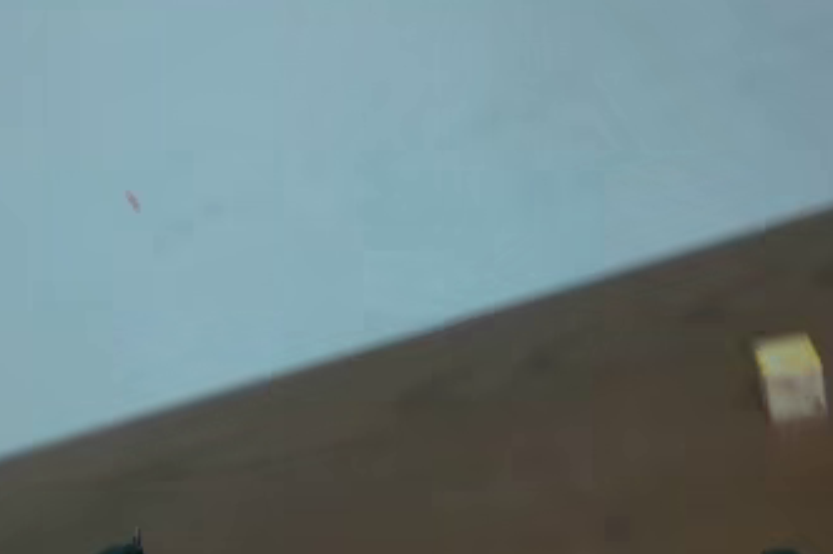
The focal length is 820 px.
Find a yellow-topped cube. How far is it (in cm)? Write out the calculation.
Location: (786, 354)
Edges: (783, 337), (799, 416)
Apparent size = √((799 - 783)² + (416 - 337)²) = 81 px
True size ≈ 4.4 cm
Distance = focal length × true size / apparent size = 820 × 4.4 / 81 = 44.5 cm
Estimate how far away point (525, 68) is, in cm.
58.5
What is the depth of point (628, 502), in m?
0.421
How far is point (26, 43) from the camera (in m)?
0.550
